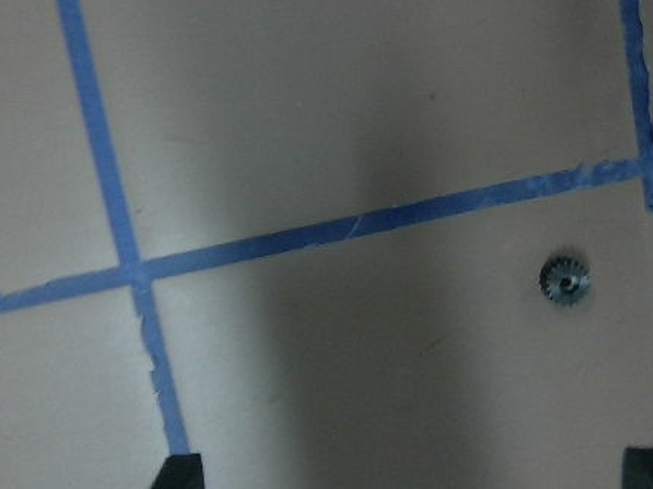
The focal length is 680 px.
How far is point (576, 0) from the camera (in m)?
0.306
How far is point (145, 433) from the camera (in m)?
0.331
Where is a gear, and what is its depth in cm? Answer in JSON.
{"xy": [563, 277], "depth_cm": 32.1}
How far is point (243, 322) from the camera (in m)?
0.324
